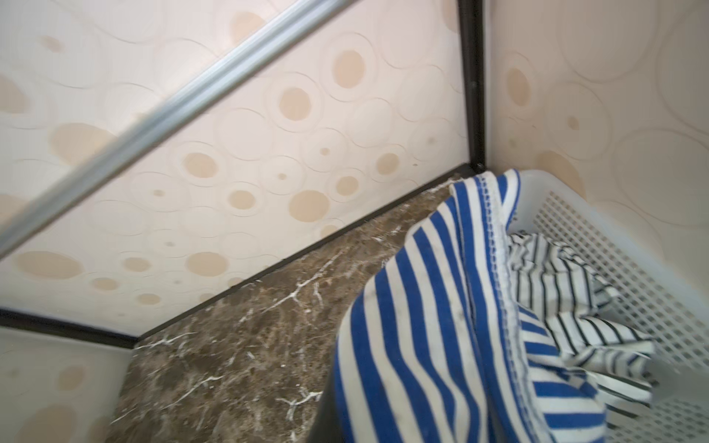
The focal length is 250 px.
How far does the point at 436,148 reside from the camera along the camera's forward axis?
598mm

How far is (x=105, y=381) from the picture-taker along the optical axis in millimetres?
747

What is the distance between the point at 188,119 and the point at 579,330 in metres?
0.66

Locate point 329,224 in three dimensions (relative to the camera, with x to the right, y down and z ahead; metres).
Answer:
(-0.067, 0.012, 0.701)

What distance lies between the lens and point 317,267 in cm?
64.7

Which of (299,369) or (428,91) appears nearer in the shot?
(428,91)

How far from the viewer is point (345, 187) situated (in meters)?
0.62

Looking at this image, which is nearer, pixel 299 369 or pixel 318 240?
pixel 299 369

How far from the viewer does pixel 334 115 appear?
0.48 m

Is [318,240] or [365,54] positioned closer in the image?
[365,54]

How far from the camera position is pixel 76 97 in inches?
14.48

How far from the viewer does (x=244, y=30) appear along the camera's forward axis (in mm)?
359

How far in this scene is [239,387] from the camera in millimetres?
566

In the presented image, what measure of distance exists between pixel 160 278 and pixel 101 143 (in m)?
0.39

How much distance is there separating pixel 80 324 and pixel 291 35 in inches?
38.00

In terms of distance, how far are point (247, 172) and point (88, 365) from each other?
0.77m

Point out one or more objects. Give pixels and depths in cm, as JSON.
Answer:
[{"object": "basket", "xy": [632, 268], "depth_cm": 31.6}]

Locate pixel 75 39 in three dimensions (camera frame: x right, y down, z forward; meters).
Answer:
(-0.364, -0.220, 0.325)
